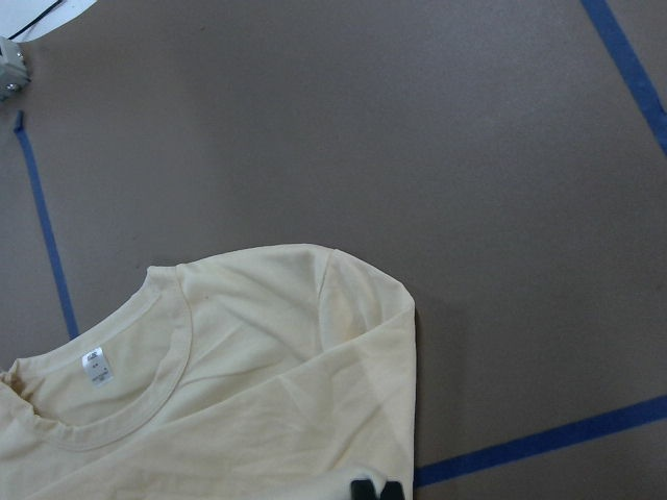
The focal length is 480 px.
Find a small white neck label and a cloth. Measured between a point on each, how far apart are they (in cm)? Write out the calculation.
Small white neck label: at (94, 361), depth ≈ 34.9 cm
Cloth: at (257, 379), depth ≈ 29.2 cm
Gap in the image plane ≈ 12.8 cm
Depth gap = 34.9 − 29.2 = 5.7 cm
Distance = √(gap in the image plane² + depth gap²) = √(12.8² + 5.7²) = 14.0 cm
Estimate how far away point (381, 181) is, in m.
0.28
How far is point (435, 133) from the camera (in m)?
0.28
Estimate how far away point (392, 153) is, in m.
0.28
